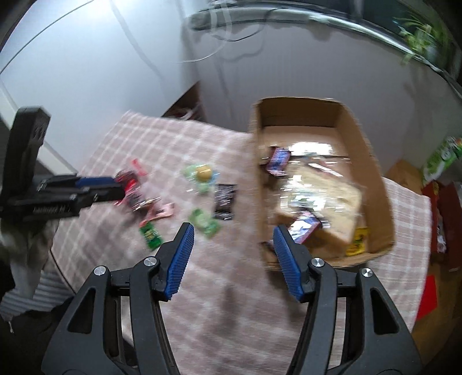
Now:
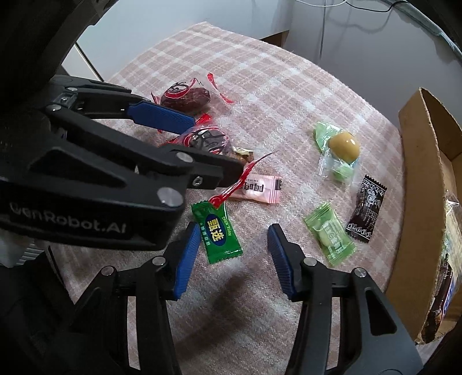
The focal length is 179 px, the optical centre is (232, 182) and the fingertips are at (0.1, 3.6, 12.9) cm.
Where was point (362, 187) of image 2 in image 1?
[216, 191]
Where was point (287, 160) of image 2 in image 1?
[175, 193]
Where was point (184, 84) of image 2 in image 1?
[122, 172]
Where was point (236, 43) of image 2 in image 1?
[147, 127]
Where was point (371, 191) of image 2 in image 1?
[222, 191]
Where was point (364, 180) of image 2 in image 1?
[218, 187]
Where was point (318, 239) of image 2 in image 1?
[196, 226]
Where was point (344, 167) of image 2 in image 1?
[202, 186]
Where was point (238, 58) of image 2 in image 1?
[148, 140]
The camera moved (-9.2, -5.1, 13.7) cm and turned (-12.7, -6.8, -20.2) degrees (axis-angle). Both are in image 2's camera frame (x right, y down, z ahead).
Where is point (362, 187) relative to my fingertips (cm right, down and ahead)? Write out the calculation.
Same point in image 1: (216, 191)
Lens distortion: too large to triangulate
Estimated depth ~ 11.8 cm
Right of the camera ~ 10.8 cm
Down from the camera ~ 0.4 cm
Offset = (right, down, depth) - fingertips = (10.8, 0.4, 11.8) - (0.1, 3.6, 12.9) = (10.7, -3.2, -1.1) cm
Is that point where the fingertips would close? no
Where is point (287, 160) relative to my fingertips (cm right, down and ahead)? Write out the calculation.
Same point in image 1: (175, 193)
Lens distortion: small
Without the rotation = (175, 193) rotated by (12.7, 6.8, 20.2) degrees = (203, 137)
Disparity in x = 203 - 287 = -84 px
Pixels from centre = 203 - 232 = -29 px
Depth = (focal length * move right - pixels from centre * move ahead) / disparity = (179 * (-9.2) - (-29) * 13.7) / (-84) = (-1646.8 - (-397.3)) / (-84) = -1249.5 / (-84) = 14.9 cm
Right of the camera ~ 4.8 cm
Down from the camera ~ -1.9 cm
Offset = (right, down, depth) - fingertips = (4.8, -1.9, 14.9) - (0.1, 3.6, 12.9) = (4.7, -5.5, 2.0) cm
Is that point where the fingertips would close? no
